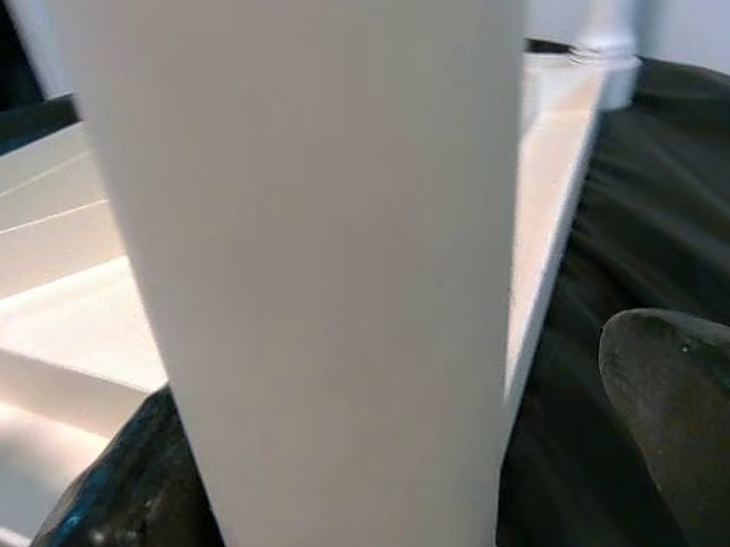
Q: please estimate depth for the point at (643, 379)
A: 0.085m.
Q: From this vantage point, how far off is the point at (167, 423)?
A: 0.068m.
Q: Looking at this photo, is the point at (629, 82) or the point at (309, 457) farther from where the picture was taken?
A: The point at (629, 82).
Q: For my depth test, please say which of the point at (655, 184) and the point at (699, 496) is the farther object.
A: The point at (655, 184).
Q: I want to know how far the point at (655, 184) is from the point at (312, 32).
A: 0.392m.
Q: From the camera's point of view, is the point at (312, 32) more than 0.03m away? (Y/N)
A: Y.
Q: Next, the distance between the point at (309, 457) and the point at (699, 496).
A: 0.053m.
